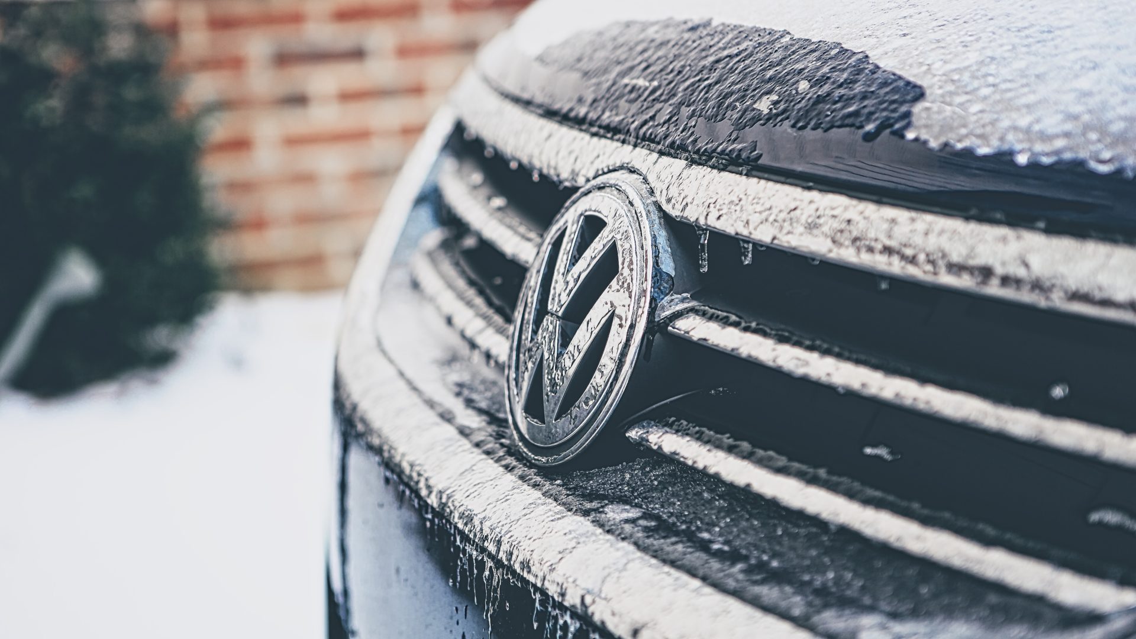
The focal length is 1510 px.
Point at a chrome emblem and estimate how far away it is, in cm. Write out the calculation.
Pixel: (585, 315)
Edges: (538, 463), (631, 174)
Apparent size = sqrt((631 - 538)^2 + (463 - 174)^2) = 304 px
True size ≈ 13.5 cm
Distance = focal length * true size / apparent size = 1510 * 13.5 / 304 = 67.1 cm
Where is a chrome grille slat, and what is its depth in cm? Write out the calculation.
Pixel: (459, 298)
Edges: (420, 247), (504, 360)
Apparent size = sqrt((504 - 420)^2 + (360 - 247)^2) = 141 px
True size ≈ 8.0 cm
Distance = focal length * true size / apparent size = 1510 * 8.0 / 141 = 85.7 cm
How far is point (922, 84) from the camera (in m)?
0.60
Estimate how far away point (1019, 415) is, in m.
0.54
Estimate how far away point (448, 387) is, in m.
0.78
